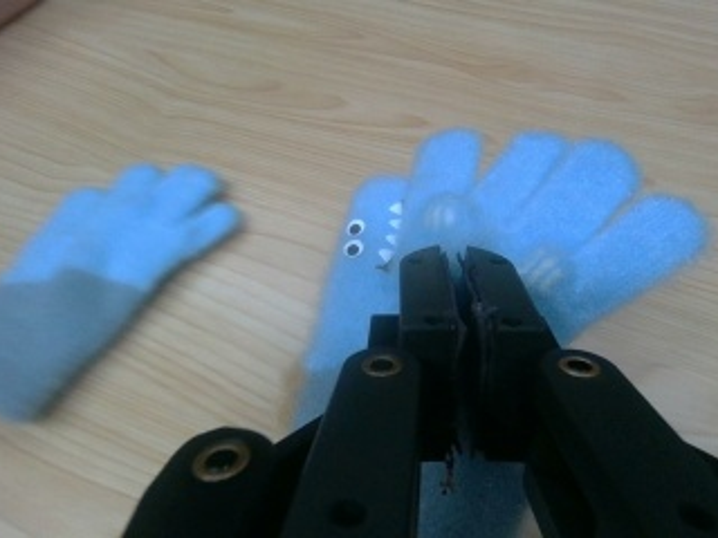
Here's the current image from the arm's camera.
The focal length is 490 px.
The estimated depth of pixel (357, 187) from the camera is 9.4 inches.
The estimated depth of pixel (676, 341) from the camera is 7.1 inches.
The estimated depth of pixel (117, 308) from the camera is 8.1 inches.
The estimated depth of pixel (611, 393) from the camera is 2.5 inches.
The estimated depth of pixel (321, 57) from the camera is 11.9 inches.
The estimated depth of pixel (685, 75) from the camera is 10.4 inches.
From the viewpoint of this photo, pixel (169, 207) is 9.1 inches away.
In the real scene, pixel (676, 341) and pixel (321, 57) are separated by 9.8 inches, point to point.
